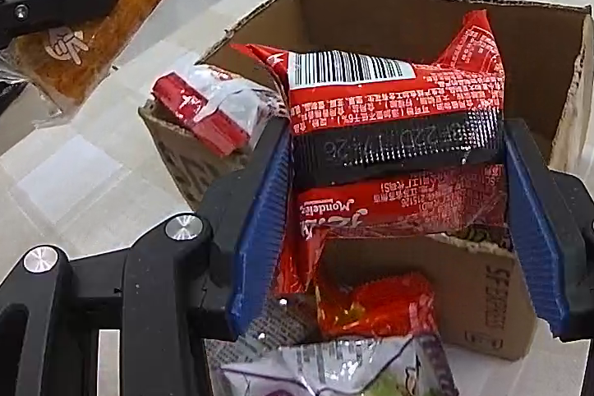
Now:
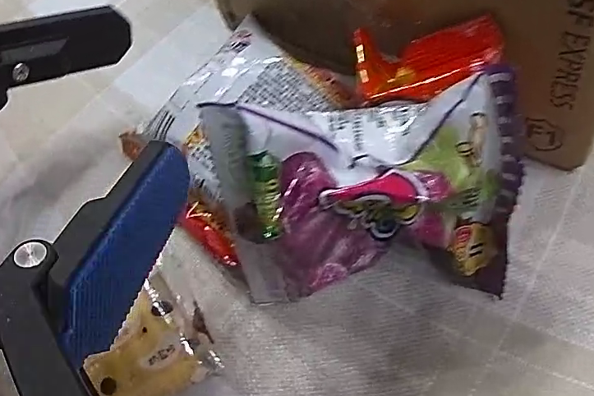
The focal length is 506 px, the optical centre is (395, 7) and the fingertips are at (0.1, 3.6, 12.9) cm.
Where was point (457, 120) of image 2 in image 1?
[395, 369]
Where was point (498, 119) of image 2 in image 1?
[430, 361]
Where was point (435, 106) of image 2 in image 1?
[378, 352]
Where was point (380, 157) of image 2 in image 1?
[339, 388]
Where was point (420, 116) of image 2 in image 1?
[370, 353]
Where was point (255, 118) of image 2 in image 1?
[236, 375]
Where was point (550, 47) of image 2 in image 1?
[477, 294]
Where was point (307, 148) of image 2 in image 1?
[280, 387]
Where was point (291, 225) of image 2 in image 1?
out of view
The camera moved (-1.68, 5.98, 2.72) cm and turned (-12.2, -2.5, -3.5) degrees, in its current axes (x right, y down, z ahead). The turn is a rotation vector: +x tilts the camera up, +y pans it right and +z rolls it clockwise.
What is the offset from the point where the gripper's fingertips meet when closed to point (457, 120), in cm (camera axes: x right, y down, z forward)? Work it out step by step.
Match in image 1: (395, 369)
Lens distortion: too large to triangulate
Depth by eye ≈ 13.7 cm
Right of the camera = (x − centre x) × depth / focal length = (457 − 395) × 13.7 / 506 = 1.7 cm
Down from the camera = (y − centre y) × depth / focal length = (120 − 7) × 13.7 / 506 = 3.1 cm
From the fingertips = (right, down, depth) − fingertips = (1.7, 3.1, 13.7) − (0.1, 3.6, 12.9) = (1.6, -0.5, 0.8) cm
Would closing now pinch that exact spot? maybe
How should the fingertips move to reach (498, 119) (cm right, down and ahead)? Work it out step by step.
Match in image 1: (430, 361)
Lens distortion: too large to triangulate
Depth by eye ≈ 13.6 cm
Right of the camera ≈ 2.9 cm
Down from the camera ≈ 3.1 cm
From the fingertips = (right, down, depth) − fingertips = (2.9, 3.1, 13.6) − (0.1, 3.6, 12.9) = (2.8, -0.5, 0.7) cm
Would closing now pinch that exact spot? maybe
